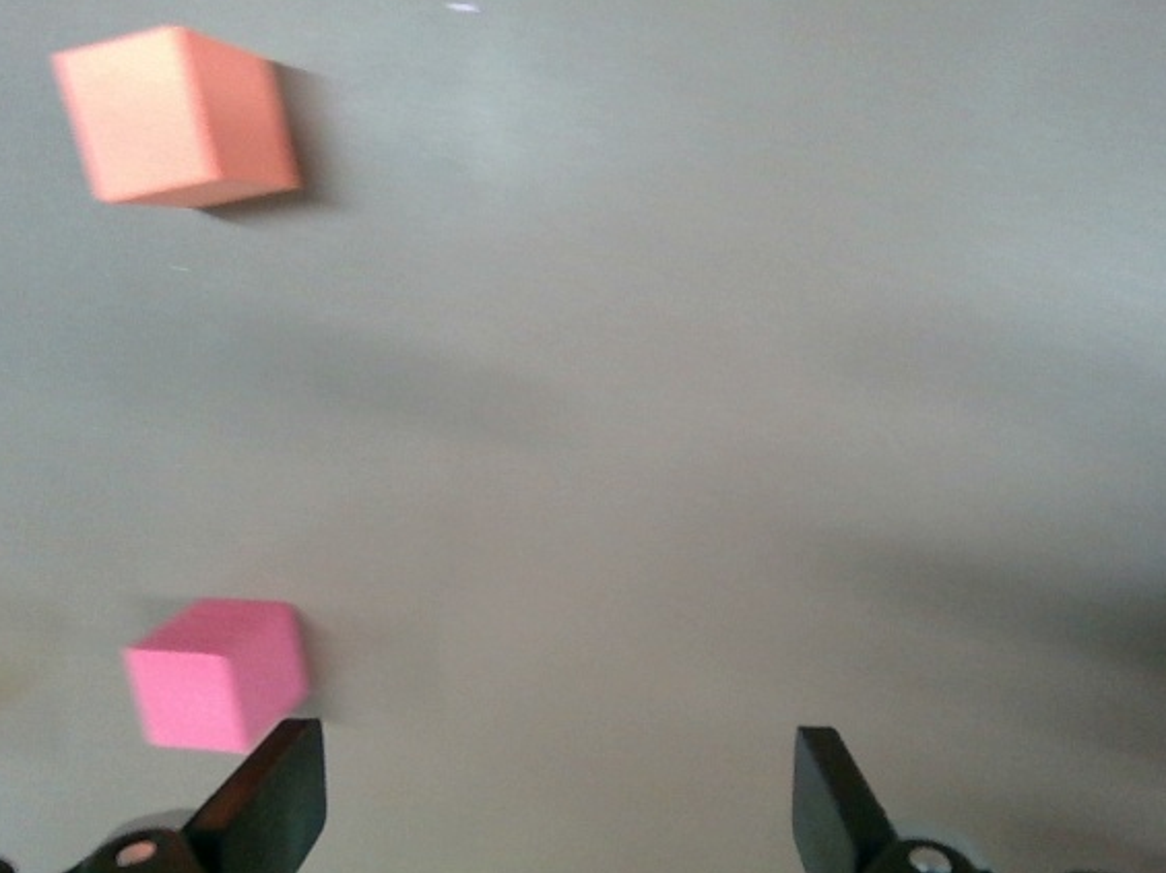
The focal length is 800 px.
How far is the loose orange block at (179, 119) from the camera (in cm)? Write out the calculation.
Physical size ≈ 9.2 cm
Edges: (77, 144), (284, 95)
Size in the image = √((284 - 77)² + (144 - 95)²) = 213 px
Depth = focal length × physical size / size in the image = 800 × 9.2 / 213 = 34.6 cm
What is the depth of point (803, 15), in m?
0.33
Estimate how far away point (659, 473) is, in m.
0.40
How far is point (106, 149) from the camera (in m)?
0.34
